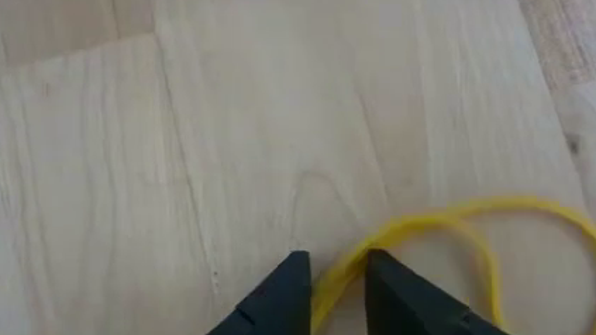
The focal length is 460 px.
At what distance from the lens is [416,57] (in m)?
0.105

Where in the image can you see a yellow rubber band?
(543, 224)

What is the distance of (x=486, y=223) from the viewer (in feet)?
0.328

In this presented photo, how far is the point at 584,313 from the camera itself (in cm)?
9.7

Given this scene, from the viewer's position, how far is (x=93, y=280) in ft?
0.327

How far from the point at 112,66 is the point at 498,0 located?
90 mm

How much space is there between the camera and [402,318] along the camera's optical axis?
0.253 ft

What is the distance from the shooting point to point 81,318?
0.099 m

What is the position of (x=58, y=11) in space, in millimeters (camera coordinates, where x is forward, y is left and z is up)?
(108, 56, 37)

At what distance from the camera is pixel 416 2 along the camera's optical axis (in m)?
0.107

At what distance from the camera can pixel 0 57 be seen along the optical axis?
10.7 cm

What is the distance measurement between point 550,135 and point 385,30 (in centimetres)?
4.4

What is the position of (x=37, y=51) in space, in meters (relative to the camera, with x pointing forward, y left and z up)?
(0.107, 0.061, 0.027)

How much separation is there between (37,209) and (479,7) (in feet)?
0.364

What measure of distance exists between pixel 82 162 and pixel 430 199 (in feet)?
0.259
